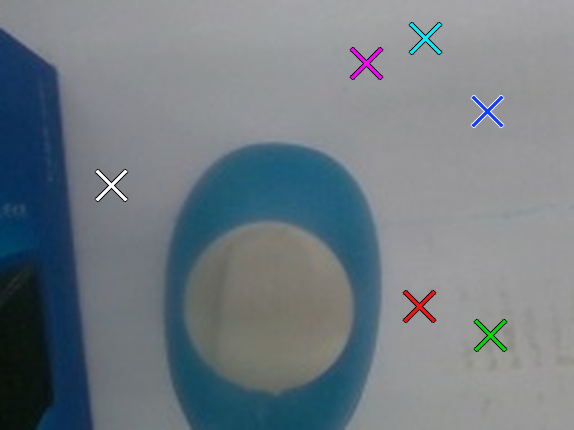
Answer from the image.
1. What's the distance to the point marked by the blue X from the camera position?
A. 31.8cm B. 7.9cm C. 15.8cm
A
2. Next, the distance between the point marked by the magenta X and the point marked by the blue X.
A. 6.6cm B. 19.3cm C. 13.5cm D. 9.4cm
A
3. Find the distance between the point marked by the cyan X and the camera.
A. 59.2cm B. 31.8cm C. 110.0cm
B
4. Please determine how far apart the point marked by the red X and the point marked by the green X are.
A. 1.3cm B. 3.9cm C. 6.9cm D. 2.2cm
B
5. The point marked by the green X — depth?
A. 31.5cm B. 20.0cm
A
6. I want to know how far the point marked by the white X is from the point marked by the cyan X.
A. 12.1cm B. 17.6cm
B
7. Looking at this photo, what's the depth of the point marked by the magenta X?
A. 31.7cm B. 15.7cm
A
